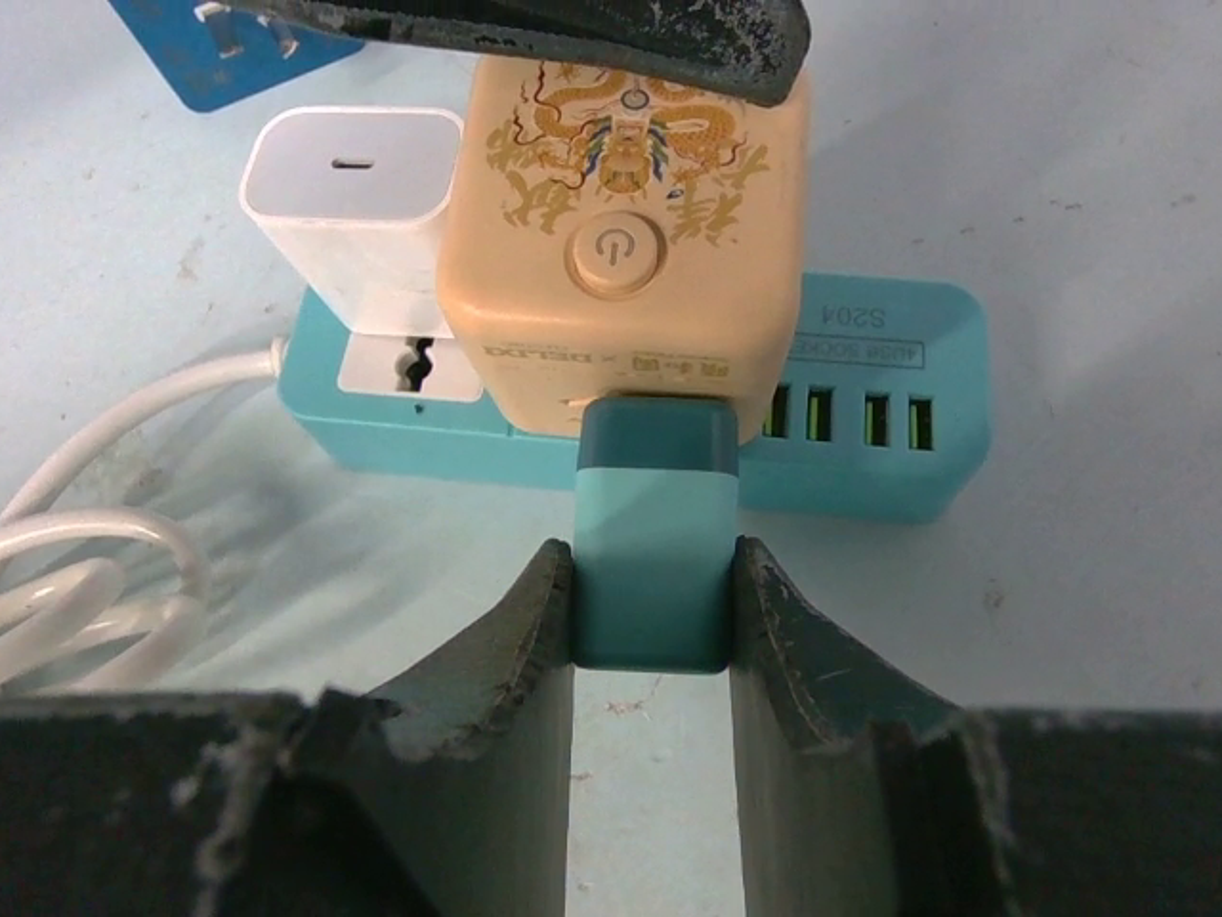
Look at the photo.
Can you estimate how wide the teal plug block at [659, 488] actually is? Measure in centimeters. 2.6 centimeters wide.
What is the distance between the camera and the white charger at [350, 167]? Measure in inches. It's about 6.1 inches away.
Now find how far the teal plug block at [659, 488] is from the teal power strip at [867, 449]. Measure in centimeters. About 6.2 centimeters apart.
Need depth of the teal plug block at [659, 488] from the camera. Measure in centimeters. It's roughly 13.1 centimeters from the lens.
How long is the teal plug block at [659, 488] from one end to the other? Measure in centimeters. Around 4.3 centimeters, longest side.
